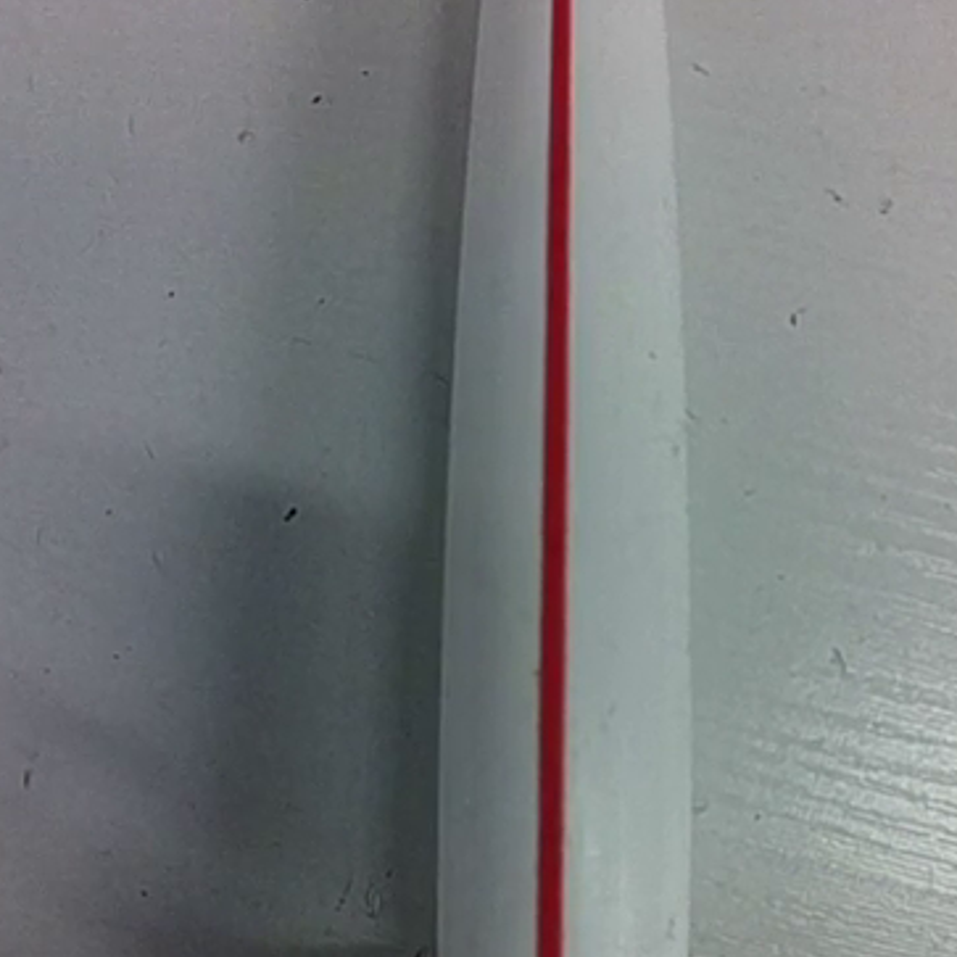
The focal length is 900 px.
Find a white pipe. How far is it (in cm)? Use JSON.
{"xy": [562, 913], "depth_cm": 8.8}
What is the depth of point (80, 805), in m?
0.108
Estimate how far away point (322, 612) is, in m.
0.111
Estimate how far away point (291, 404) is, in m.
0.117
